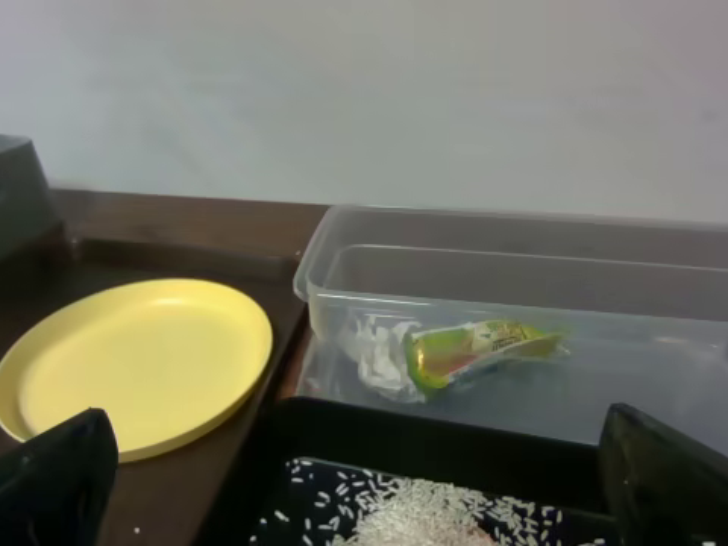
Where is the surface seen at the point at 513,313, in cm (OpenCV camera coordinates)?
(10.0, 2.7, 33.4)

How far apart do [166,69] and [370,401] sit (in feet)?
1.547

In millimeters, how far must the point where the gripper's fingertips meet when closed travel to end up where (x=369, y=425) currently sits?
184

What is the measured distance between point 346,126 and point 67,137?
0.370 meters

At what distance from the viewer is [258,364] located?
0.342 metres

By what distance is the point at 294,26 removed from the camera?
52.1 cm

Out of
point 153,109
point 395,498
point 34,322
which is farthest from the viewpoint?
point 153,109

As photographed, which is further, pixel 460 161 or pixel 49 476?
pixel 460 161

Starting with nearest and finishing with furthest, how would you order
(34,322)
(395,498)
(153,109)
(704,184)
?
(395,498) → (34,322) → (704,184) → (153,109)

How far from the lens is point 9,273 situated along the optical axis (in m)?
0.463

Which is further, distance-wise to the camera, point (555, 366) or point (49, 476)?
point (555, 366)

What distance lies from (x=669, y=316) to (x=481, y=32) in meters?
0.322

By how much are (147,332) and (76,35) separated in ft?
1.324

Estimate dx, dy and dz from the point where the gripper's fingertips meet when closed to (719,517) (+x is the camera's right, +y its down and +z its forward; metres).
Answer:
(0.049, -0.003, -0.031)

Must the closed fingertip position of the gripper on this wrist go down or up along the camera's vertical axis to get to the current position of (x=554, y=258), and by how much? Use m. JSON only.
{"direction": "up", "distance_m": 0.045}

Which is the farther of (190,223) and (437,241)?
(190,223)

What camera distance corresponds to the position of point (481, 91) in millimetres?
527

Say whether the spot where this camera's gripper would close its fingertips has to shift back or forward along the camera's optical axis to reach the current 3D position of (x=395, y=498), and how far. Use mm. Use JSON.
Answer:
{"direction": "forward", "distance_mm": 170}

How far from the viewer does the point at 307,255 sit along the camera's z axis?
0.300m

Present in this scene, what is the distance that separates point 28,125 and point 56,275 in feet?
0.954

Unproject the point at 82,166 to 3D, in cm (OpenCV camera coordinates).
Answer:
(-37.6, -14.3, 64.2)

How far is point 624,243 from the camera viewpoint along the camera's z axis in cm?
35.4

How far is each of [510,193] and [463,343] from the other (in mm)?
309

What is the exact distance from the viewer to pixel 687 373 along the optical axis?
0.356 meters

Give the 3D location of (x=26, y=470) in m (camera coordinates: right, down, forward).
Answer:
(-0.051, 0.030, 0.073)

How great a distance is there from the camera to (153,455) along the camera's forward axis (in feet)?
0.933

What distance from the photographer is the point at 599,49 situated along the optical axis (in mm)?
492
